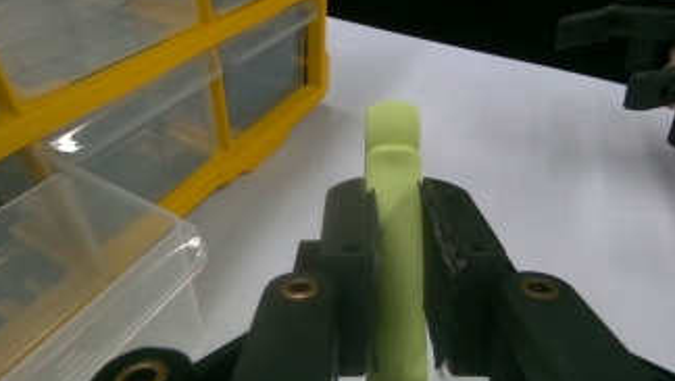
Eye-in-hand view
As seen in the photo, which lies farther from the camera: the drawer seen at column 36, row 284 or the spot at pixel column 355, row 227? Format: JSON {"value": "drawer seen at column 36, row 284"}
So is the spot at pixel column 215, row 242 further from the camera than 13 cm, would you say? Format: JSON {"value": true}
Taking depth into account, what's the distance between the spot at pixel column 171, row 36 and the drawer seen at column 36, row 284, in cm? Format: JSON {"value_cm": 14.5}
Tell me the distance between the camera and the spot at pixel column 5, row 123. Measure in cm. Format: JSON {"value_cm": 18.8}
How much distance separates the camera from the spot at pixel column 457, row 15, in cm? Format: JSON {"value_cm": 82.0}
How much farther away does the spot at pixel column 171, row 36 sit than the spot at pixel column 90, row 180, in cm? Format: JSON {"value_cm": 6.7}
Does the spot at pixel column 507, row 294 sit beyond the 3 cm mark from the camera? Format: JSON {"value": true}
